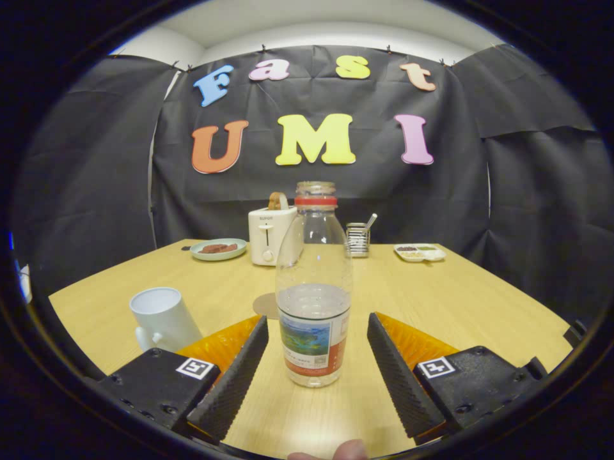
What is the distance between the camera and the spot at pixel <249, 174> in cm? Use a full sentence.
The distance between the lens and the spot at pixel <249, 174> is 88.7 centimeters.

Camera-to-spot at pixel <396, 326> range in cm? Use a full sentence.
Measured from the camera, the spot at pixel <396, 326> is 11.2 centimeters away.

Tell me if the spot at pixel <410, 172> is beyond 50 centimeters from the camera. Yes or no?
yes

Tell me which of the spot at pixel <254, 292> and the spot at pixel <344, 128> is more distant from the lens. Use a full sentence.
Of the spot at pixel <254, 292> and the spot at pixel <344, 128>, the one farther from the camera is the spot at pixel <344, 128>.

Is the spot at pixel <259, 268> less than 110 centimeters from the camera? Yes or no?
yes

